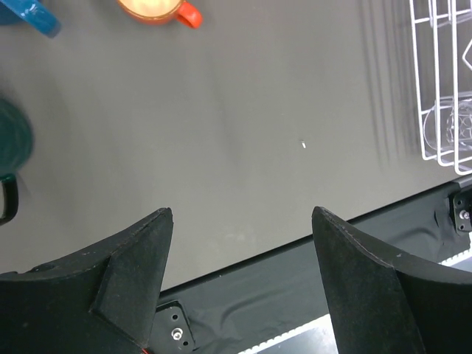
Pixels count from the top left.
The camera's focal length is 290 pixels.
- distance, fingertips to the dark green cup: 236 millimeters
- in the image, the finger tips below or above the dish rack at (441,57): below
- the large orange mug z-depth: 241 millimeters
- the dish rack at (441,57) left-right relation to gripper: right
